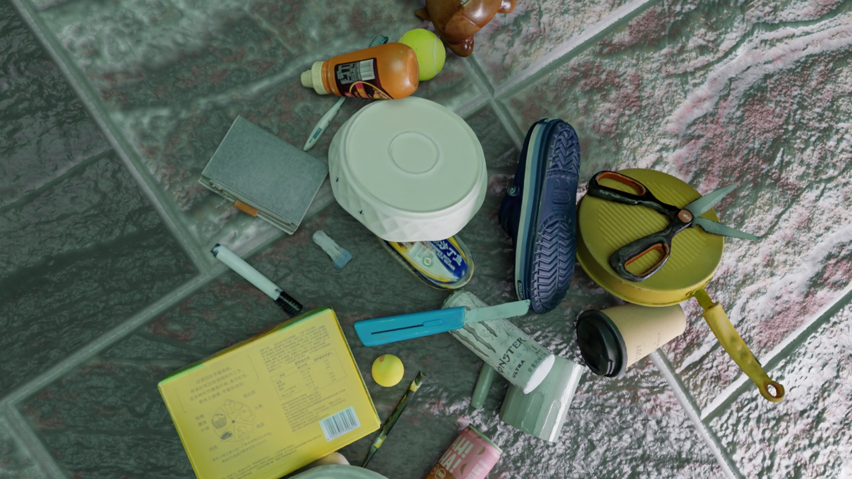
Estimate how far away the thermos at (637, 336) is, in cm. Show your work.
Edge pixels: (577, 341), (686, 326)
Physical span parallel to the image plane ~ 14.8 cm
Span in pixels = sqrt((686 - 577)**2 + (341 - 326)**2) = 110 px
Focal length ~ 610 px
Depth = focal length * physical span / span in pixels = 610 * 14.8 / 110 = 82.1 cm
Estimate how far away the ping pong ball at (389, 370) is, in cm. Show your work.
Edge pixels: (387, 353), (387, 387)
Physical span parallel to the image plane ~ 4.2 cm
Span in pixels = 387 - 353 = 34 px
Depth = focal length * physical span / span in pixels = 610 * 4.2 / 34 = 75.4 cm
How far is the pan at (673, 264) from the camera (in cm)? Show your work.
Edge pixels: (576, 252), (784, 394)
Physical span parallel to the image plane ~ 33.0 cm
Span in pixels = sqrt((784 - 576)**2 + (394 - 252)**2) = 252 px
Depth = focal length * physical span / span in pixels = 610 * 33.0 / 252 = 79.9 cm
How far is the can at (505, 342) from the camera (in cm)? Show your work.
Edge pixels: (444, 301), (544, 378)
Physical span parallel to the image plane ~ 15.6 cm
Span in pixels = sqrt((544 - 444)**2 + (378 - 301)**2) = 126 px
Depth = focal length * physical span / span in pixels = 610 * 15.6 / 126 = 75.5 cm
